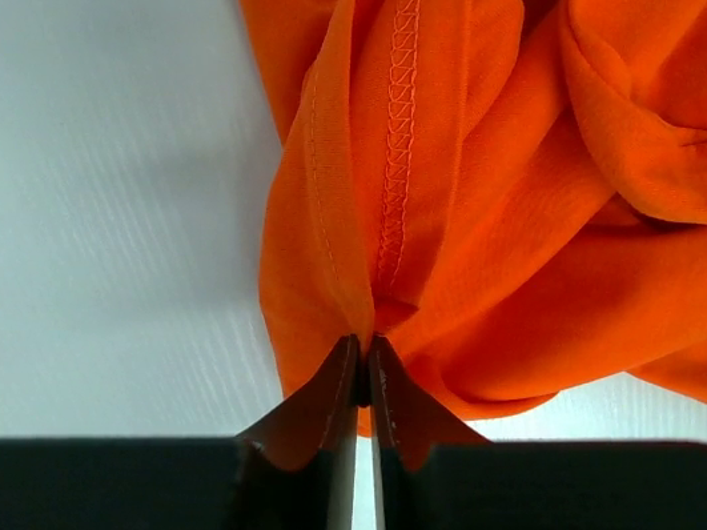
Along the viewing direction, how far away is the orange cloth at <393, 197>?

Around 12.9 centimetres.

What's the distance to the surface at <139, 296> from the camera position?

Its depth is about 18.0 centimetres.

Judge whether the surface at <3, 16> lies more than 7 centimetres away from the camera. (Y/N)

Y

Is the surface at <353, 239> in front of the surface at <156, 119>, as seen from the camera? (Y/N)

Y

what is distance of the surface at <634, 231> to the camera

That's 16.8 centimetres.

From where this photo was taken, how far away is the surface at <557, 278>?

Approximately 17.2 centimetres.

